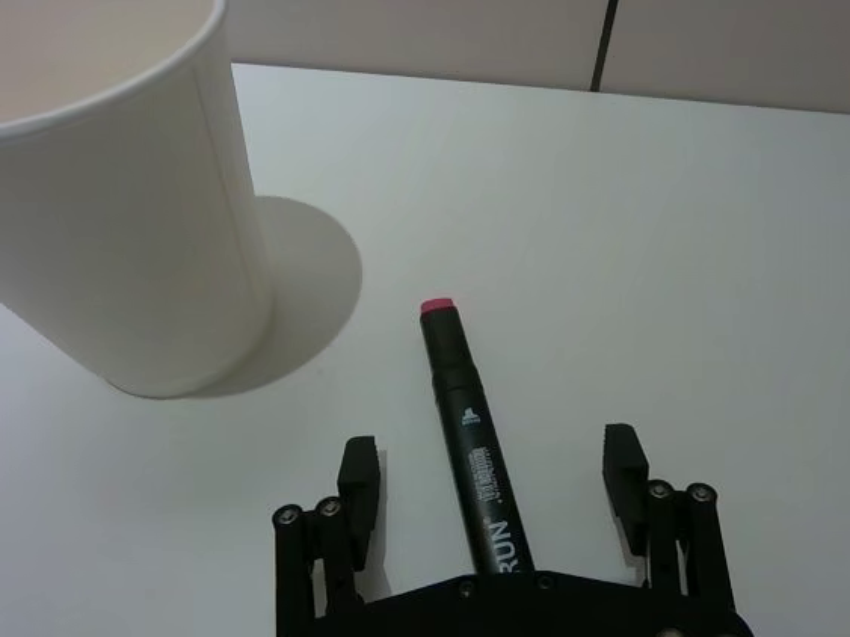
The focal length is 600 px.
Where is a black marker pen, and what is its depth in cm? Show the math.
Location: (491, 516)
Endpoints: (447, 444), (495, 431)
Size in the image = sqrt((495 - 447)^2 + (444 - 431)^2) = 50 px
Real size: about 1.5 cm
Distance from the camera = focal length * real size / size in the image = 600 * 1.5 / 50 = 18.0 cm
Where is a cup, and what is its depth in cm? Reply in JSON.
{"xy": [132, 251], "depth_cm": 14.1}
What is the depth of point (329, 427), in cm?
20.1
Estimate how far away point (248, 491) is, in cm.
18.8
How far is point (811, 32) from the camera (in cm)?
28.7
